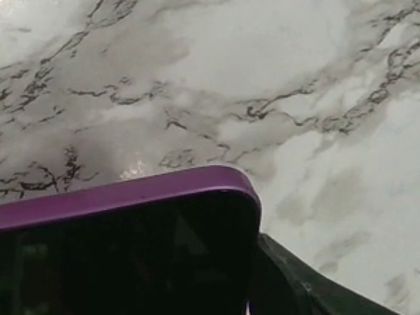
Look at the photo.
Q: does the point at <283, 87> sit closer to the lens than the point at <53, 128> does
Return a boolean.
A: False
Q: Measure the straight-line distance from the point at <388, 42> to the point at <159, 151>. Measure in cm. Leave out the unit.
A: 11.1
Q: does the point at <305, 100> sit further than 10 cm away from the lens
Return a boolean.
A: True
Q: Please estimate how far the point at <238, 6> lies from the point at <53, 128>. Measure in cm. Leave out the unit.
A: 8.1
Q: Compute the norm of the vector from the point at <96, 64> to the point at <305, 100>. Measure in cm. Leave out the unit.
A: 8.8
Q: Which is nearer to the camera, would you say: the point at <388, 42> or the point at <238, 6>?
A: point at <238, 6>
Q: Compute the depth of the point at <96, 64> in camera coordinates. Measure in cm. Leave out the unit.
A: 18.3
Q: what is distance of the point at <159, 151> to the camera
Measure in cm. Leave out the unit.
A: 19.9
